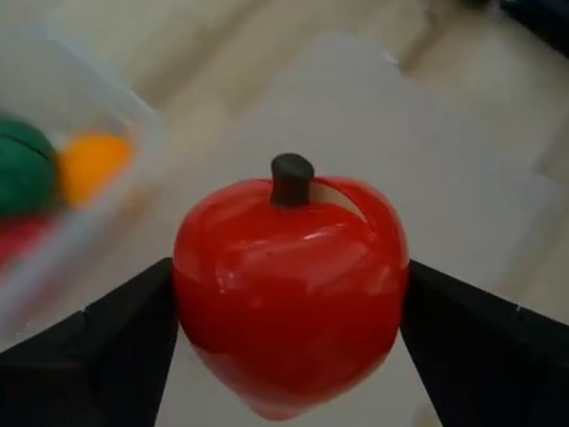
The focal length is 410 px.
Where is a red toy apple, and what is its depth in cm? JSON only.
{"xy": [291, 261], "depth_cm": 7.7}
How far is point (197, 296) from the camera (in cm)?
8.2
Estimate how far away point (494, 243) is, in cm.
31.3
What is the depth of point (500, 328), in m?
0.067
